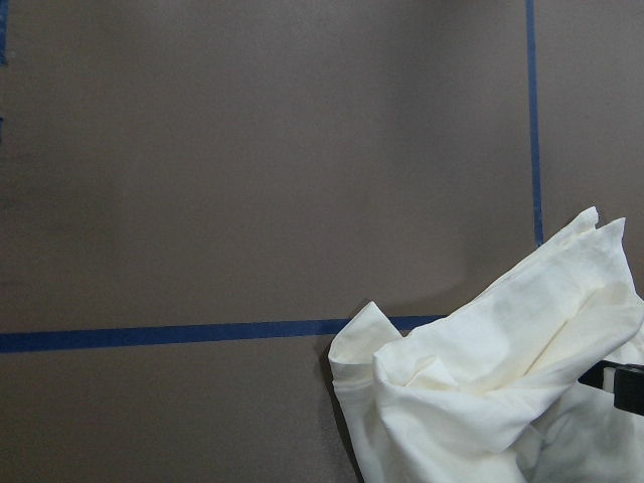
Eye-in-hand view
Input: What distance is there between the point at (x=515, y=381) and the point at (x=29, y=101), in cm? A rough figure will do. Reply in plain English.
Output: 38 centimeters or so.
Input: Is the point at (x=155, y=124) less than 10 centimeters away from where the picture was taken? Answer yes or no.
Output: No.
Input: Find the distance between the point at (x=392, y=415) and the point at (x=106, y=382). Measure in cm. A rough figure will do. Reply in plain English.
Output: Just about 17 centimeters.
Input: Based on this photo, what's the distance between the point at (x=209, y=388) and the point at (x=172, y=78), in cm? A rough figure will do. Reply in plain English.
Output: Estimated: 19 centimeters.
Input: distance camera the point at (x=29, y=101)
Measure in cm. A rough figure will do. Reply in plain English.
Output: The camera is 25 centimeters from the point at (x=29, y=101).
Input: How far into the scene is the point at (x=209, y=388), counting from the camera, in cm? A rough figure will do. Reply in plain English.
Output: Approximately 28 centimeters.
Input: what's the gap in depth from the point at (x=172, y=78) to the point at (x=515, y=381)
Measure in cm. A rough figure will do. Reply in plain English.
Output: The point at (x=515, y=381) sits 9 centimeters further back.
Input: Compare the point at (x=106, y=382) with the point at (x=392, y=415): which one is closer to the camera? Reply in plain English.
Output: It looks like the point at (x=106, y=382) is nearer.
